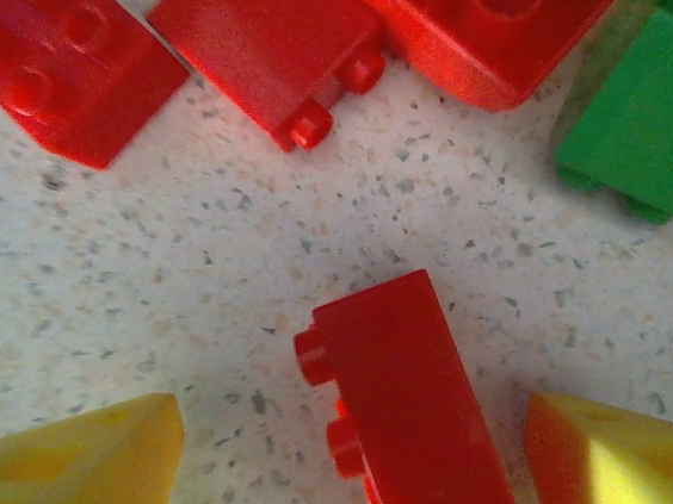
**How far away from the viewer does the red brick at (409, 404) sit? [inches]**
2.7 inches.

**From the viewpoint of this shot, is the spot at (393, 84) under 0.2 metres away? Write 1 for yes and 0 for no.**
1

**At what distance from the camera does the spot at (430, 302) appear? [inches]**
It's about 2.8 inches away.

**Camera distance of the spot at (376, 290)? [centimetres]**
Maybe 7.2 centimetres.

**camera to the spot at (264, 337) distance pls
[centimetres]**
I'd say 10.5 centimetres.

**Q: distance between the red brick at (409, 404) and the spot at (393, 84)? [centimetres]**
Around 7.0 centimetres.

